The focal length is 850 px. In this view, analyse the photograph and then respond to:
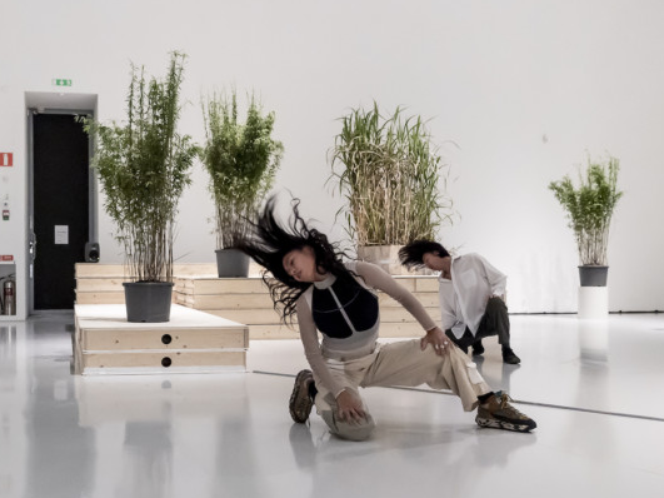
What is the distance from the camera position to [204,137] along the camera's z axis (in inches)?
352

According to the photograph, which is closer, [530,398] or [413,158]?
[530,398]

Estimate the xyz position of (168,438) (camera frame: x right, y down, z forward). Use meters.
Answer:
(-0.57, 0.66, 2.98)

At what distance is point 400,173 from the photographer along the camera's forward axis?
8.18 m

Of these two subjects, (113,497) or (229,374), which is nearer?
(113,497)

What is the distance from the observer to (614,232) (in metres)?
10.1

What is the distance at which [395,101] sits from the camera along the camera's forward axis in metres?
9.51

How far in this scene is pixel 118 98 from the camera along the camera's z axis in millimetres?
8792

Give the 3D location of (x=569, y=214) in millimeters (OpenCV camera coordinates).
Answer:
(2741, -397, 9810)

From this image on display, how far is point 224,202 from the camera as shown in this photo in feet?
24.4

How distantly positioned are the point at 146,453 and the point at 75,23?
7.02 m

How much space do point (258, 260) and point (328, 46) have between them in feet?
22.1

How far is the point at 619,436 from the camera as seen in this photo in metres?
3.00

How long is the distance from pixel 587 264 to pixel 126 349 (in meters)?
5.94

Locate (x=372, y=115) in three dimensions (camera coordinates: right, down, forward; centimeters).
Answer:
(44, -145, 929)

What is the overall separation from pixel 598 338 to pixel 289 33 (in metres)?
4.67

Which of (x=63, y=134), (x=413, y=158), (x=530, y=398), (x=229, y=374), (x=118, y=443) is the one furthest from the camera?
(x=63, y=134)

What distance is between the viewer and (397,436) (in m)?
3.00

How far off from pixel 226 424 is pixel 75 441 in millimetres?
568

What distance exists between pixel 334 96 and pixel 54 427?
665cm

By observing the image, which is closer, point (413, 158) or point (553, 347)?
point (553, 347)

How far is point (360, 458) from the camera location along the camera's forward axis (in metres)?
2.66

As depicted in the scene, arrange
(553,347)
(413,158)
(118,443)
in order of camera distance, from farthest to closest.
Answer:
(413,158)
(553,347)
(118,443)
